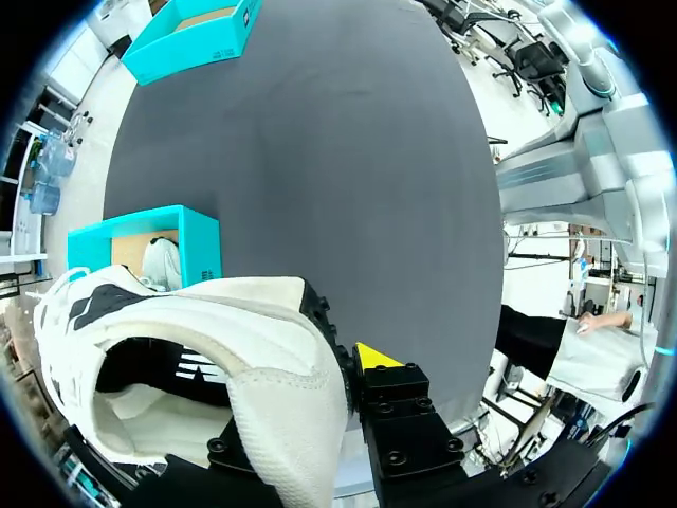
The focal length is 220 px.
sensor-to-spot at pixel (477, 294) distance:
46 centimeters
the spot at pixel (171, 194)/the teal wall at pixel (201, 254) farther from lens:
The spot at pixel (171, 194)
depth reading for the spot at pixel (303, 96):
36 centimeters
